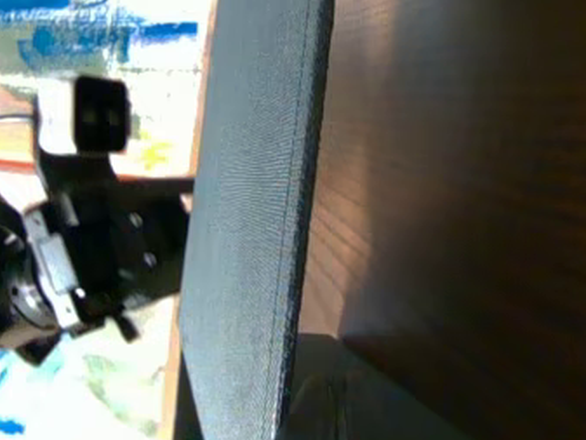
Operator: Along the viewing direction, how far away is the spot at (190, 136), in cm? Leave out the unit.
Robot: 117.0
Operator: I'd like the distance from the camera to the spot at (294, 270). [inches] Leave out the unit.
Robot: 3.8
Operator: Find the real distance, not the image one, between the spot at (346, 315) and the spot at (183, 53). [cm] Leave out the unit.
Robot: 95.2
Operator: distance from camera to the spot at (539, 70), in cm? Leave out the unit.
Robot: 16.2
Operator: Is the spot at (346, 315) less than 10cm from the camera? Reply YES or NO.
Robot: NO.
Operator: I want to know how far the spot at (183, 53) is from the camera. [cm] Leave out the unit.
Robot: 112.1
